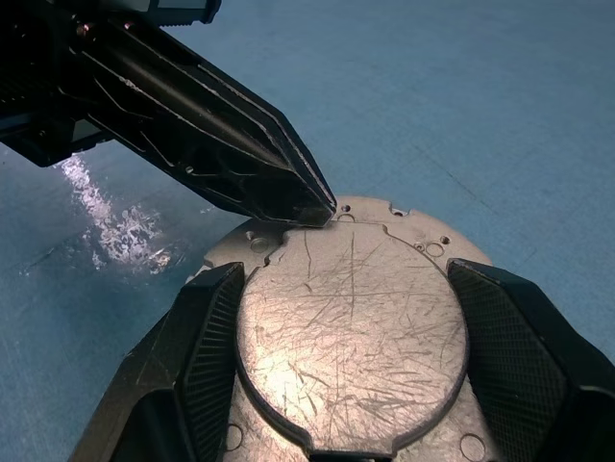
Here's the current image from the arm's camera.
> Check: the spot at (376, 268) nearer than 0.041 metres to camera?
No
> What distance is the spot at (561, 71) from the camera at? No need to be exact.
0.26 metres
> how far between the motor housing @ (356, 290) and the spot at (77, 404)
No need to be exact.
0.11 metres
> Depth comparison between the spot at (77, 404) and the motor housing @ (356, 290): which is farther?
The spot at (77, 404)
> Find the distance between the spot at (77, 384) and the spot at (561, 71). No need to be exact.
0.34 metres
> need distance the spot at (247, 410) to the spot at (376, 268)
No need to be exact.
0.05 metres
